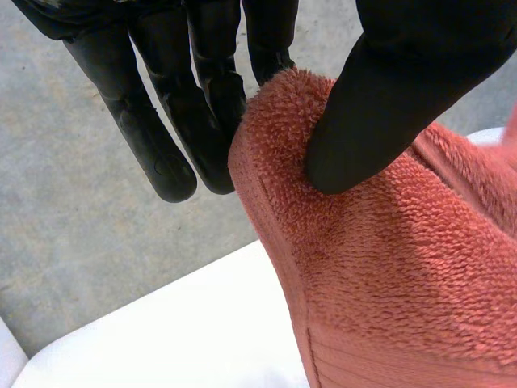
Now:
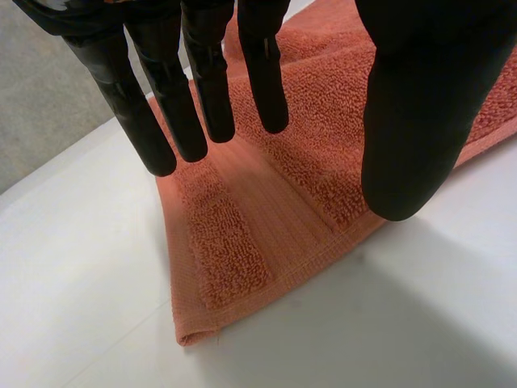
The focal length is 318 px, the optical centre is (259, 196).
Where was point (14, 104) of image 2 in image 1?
[85, 271]
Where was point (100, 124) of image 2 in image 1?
[147, 293]
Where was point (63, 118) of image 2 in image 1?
[118, 285]
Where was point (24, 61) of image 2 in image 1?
[103, 240]
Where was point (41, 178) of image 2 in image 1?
[82, 350]
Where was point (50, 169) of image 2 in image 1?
[92, 340]
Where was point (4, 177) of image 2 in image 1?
[54, 330]
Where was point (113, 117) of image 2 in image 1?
[160, 289]
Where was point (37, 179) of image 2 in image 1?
[78, 348]
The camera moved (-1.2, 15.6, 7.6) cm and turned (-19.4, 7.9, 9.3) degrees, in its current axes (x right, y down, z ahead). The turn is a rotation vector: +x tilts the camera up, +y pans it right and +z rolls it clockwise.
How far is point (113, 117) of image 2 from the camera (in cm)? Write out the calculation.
In image 1: (160, 289)
Lens distortion: small
Corrected for the turn = (160, 289) rotated by (19.4, -7.9, -9.3) degrees = (124, 199)
Parallax in y = 199 - 117 = 82 px
Pixels from centre = 199 - 196 = 3 px
Depth = (focal length * move down - pixels from centre * move ahead) / parallax = (318 * 15.6 - 3 * 7.6) / 82 = (4960.8 - 22.8) / 82 = 4938 / 82 = 60.2 cm
